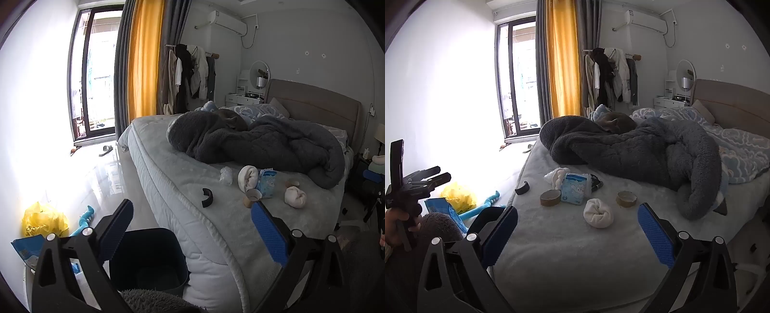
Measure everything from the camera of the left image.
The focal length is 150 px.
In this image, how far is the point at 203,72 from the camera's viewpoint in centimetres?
188.2

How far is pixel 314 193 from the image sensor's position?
0.364 meters

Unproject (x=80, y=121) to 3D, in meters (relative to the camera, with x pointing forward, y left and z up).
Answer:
(1.819, 1.778, 0.597)

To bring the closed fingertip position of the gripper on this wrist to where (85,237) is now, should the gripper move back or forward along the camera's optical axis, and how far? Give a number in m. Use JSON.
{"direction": "back", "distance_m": 0.072}

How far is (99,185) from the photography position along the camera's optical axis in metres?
1.036

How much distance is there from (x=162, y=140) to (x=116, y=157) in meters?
1.040

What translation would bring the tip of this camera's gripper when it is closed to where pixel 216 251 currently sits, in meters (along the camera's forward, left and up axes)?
(0.114, -0.049, -0.144)

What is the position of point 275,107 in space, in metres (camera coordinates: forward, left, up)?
(1.597, -1.086, 0.676)

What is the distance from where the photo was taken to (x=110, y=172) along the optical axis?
122.6 centimetres

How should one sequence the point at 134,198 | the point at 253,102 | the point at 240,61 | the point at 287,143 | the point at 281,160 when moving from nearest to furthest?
the point at 281,160
the point at 287,143
the point at 134,198
the point at 253,102
the point at 240,61

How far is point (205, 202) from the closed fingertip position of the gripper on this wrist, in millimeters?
209

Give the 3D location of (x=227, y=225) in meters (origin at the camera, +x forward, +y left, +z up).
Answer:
(0.278, -0.073, -0.134)

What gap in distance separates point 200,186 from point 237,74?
284.7cm

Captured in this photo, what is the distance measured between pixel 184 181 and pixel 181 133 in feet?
0.662

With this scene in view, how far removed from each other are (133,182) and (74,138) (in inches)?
61.68

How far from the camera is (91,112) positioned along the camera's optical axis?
183.2 cm

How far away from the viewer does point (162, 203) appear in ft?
1.472

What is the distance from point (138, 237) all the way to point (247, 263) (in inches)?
14.28

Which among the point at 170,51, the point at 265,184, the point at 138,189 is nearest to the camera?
the point at 265,184

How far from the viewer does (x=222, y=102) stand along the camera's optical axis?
2596mm

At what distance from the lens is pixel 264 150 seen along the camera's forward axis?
1.724 feet

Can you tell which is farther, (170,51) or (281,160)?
(170,51)

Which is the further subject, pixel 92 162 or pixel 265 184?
pixel 92 162

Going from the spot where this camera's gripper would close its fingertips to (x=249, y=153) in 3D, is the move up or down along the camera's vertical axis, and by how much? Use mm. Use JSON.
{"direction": "up", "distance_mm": 56}

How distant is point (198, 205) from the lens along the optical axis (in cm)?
34.1

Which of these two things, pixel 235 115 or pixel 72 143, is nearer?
pixel 235 115

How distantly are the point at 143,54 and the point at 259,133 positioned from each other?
184.0 cm
